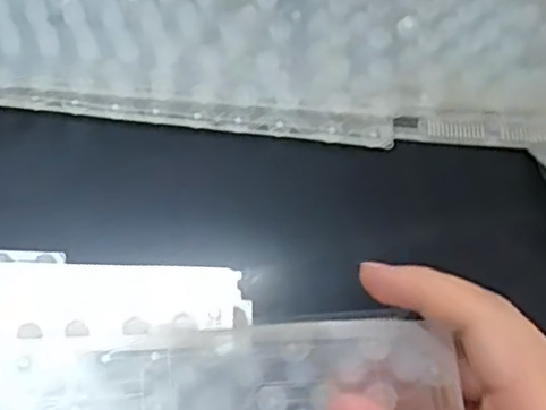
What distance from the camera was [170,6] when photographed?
0.34 meters

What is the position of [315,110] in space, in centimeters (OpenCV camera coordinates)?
(1.8, -4.3, 32.7)

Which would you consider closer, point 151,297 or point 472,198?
point 151,297

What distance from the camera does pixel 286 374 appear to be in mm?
254

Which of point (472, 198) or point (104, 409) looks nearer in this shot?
point (104, 409)

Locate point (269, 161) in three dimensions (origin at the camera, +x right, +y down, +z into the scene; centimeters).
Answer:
(-0.3, -2.0, 31.9)

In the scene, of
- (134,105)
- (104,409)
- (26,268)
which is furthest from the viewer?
(134,105)

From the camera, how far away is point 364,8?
1.173 ft

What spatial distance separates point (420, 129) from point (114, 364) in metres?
0.18

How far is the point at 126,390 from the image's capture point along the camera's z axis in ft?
0.83

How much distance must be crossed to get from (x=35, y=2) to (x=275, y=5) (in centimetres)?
12.0

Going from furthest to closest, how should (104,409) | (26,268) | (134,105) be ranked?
(134,105) > (26,268) > (104,409)

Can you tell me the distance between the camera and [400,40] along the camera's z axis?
1.150ft

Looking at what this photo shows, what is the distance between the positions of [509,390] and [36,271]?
17.9 centimetres

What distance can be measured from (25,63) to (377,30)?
17.1 centimetres

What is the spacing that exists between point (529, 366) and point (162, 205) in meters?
0.16

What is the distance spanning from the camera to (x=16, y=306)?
265 millimetres

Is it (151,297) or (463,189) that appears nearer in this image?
(151,297)

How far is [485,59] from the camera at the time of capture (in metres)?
0.35

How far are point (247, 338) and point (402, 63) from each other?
15.8 cm

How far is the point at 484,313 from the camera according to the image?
0.22 m

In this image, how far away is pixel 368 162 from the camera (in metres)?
0.33

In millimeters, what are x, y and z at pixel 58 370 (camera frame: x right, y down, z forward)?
(-82, 64, 253)
